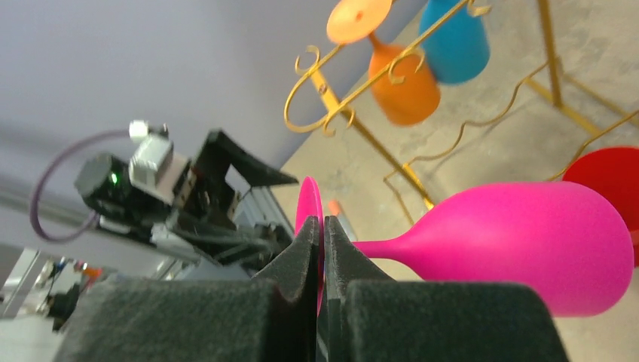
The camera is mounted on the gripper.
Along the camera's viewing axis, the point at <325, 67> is 818 mm out.
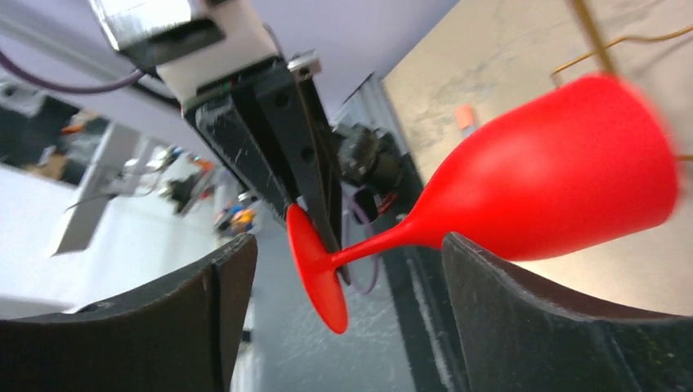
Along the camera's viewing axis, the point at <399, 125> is 658 mm out.
